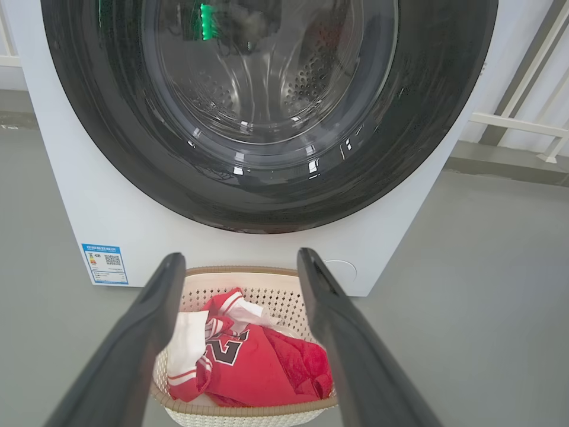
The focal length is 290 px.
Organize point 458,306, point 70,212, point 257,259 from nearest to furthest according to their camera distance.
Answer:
point 70,212, point 257,259, point 458,306

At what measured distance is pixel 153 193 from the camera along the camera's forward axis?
37.5 centimetres

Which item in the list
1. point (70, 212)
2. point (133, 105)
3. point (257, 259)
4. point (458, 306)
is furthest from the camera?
point (458, 306)

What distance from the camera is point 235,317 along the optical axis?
476 mm

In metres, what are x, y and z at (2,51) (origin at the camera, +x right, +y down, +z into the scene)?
(-0.887, -0.515, 0.757)

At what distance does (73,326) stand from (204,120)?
423 millimetres

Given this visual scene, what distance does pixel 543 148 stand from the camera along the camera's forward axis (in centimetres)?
129.7

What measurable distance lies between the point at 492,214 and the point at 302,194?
3.030 feet

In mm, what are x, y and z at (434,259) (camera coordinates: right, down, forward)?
(387, 120, 798)

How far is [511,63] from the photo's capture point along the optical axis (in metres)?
1.117

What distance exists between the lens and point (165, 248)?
47.4 centimetres

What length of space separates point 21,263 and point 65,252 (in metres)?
0.082

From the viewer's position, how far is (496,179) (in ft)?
4.266

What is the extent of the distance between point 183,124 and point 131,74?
0.276 feet

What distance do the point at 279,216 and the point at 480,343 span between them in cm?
50.7

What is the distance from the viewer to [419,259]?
78.6 cm

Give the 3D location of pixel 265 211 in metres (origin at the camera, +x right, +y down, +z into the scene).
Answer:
(-0.028, -0.003, 0.415)

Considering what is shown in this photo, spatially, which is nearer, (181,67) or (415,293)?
(181,67)

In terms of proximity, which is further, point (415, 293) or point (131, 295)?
point (415, 293)

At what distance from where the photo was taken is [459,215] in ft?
3.280

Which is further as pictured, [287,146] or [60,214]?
[60,214]

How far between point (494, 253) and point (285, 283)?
69.4 cm

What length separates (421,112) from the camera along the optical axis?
1.182 feet
